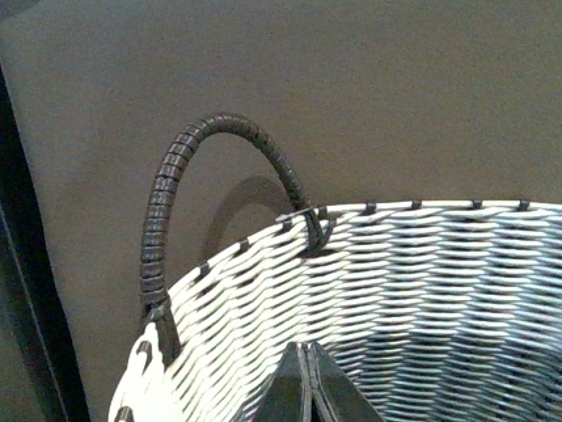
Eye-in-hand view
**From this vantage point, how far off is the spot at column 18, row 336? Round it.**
Roughly 41 centimetres.

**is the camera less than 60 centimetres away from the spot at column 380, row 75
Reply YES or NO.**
YES.

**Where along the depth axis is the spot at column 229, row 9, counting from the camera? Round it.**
Roughly 32 centimetres.

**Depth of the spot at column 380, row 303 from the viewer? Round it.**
Roughly 40 centimetres.

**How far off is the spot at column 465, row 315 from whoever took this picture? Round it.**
Roughly 41 centimetres.

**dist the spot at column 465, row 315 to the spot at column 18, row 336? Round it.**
Roughly 36 centimetres.

